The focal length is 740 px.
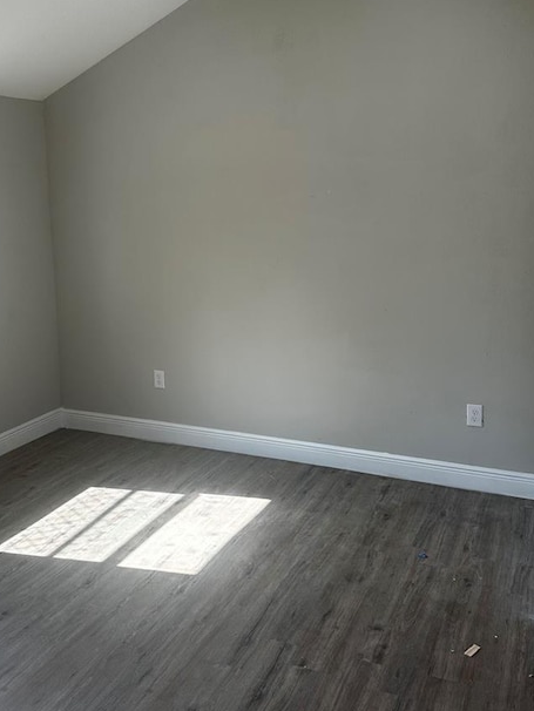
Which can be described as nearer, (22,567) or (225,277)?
(22,567)

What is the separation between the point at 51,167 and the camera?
14.8ft

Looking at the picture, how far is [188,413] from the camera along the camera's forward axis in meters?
4.49

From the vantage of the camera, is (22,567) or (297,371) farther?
(297,371)

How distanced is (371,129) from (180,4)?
1.30m

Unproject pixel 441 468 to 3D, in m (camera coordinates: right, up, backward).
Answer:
(0.91, -0.59, -3.91)

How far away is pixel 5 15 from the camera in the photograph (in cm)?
328

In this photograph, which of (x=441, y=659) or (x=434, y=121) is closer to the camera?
(x=441, y=659)

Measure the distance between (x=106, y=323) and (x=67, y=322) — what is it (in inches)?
12.2

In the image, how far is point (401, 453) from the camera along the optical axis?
3.99 metres

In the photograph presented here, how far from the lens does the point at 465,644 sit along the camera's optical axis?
8.58 feet

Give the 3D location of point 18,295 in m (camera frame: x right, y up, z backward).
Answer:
(-1.50, 0.37, -4.42)

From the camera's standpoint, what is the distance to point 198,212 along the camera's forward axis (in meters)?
4.17

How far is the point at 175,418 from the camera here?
14.9 feet

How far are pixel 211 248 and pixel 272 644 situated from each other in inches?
89.0

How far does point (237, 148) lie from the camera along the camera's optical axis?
400cm

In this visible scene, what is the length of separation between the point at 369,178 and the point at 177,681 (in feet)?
8.12

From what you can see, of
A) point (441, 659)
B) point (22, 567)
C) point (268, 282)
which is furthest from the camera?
point (268, 282)

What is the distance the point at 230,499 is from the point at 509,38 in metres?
2.59

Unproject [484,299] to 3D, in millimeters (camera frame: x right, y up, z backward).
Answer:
(1066, 276, -3625)

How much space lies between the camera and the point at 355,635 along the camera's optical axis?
2.68m

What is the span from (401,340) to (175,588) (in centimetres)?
169

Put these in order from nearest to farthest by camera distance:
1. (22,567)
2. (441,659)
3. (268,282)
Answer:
(441,659) → (22,567) → (268,282)
